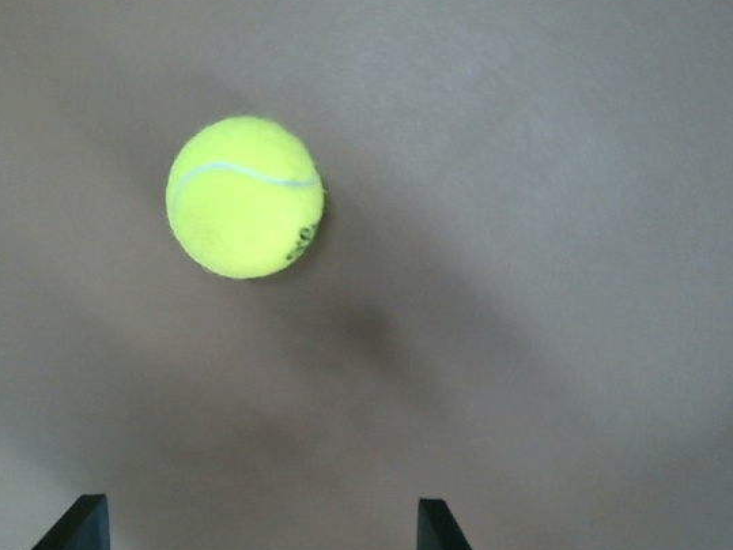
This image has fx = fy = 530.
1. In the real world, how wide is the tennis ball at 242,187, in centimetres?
6.3 cm.
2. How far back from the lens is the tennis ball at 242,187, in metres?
0.199 m.
